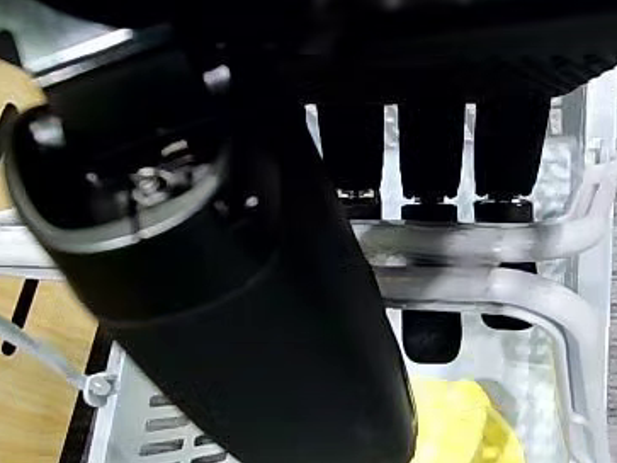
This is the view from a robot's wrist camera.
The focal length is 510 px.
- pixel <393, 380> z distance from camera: 84 mm
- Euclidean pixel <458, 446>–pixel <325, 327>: 311 mm
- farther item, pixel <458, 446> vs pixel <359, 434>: Pixel <458, 446>
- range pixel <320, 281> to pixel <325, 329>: 7 mm
